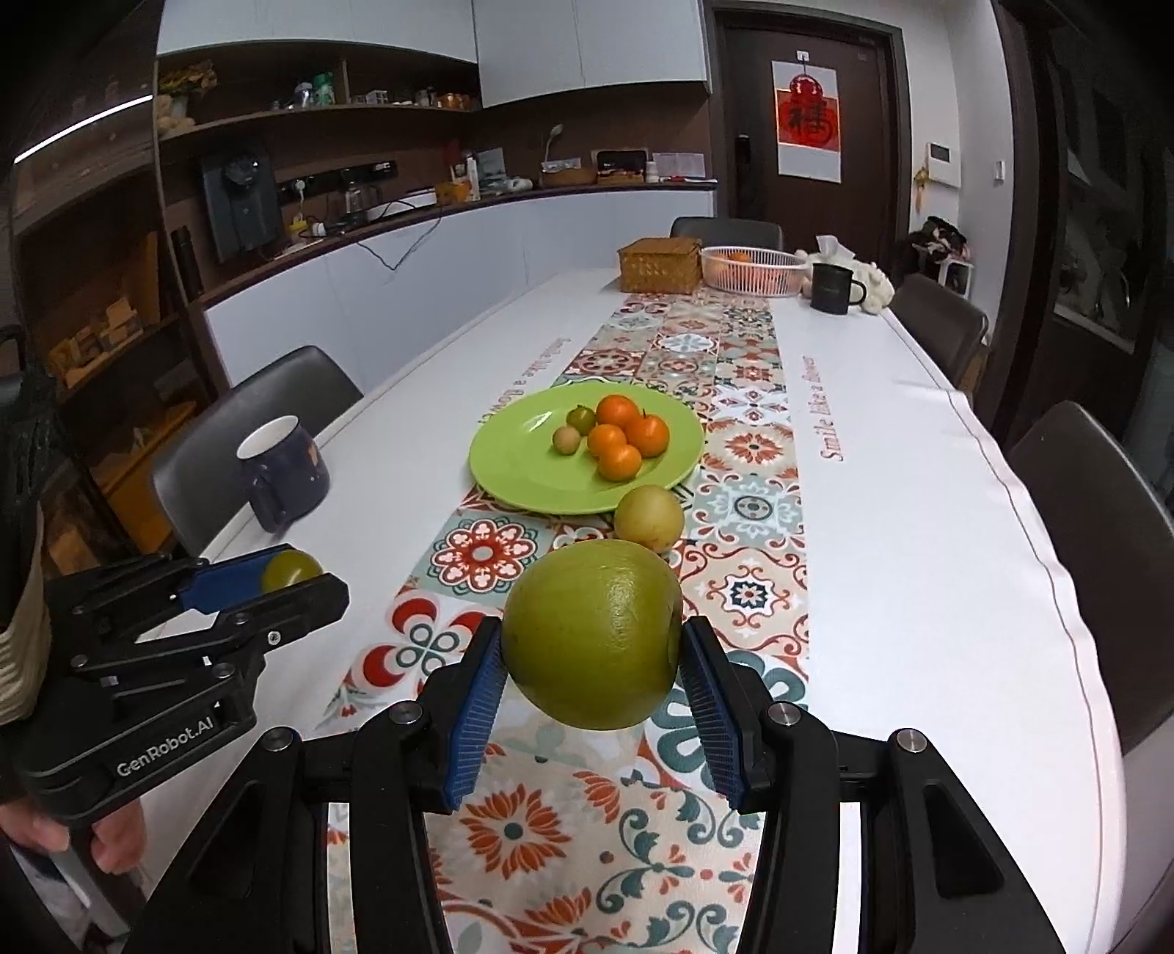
Operator: Turning the picture a quarter turn clockwise, is the dark mug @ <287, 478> then below or above the larger green fruit @ <593, 617>?
A. above
B. below
Robot: A
Operator: In a left-to-right scan of the image, is the dark mug met before or after the midpoint?
A. before
B. after
Robot: A
Operator: If you rescaled a life-size picture of the dark mug to the real size of the larger green fruit @ <593, 617>, would it get smaller?
A. yes
B. no
Robot: A
Operator: If told to leave out the narrower object, which of the dark mug or the larger green fruit @ <593, 617> would you keep?
A. the dark mug
B. the larger green fruit
Robot: A
